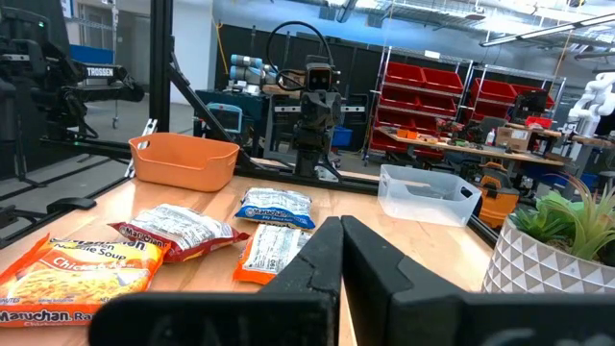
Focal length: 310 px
Which way could the red-and-yellow Maruchan packet at 69,274 slide in the image and risk hitting the red Maruchan packet at 171,225, right or left? -> right
If the red Maruchan packet at 171,225 slid into the red-and-yellow Maruchan packet at 69,274, which way would the red-and-yellow Maruchan packet at 69,274 get knocked from the camera's view, right or left? -> left
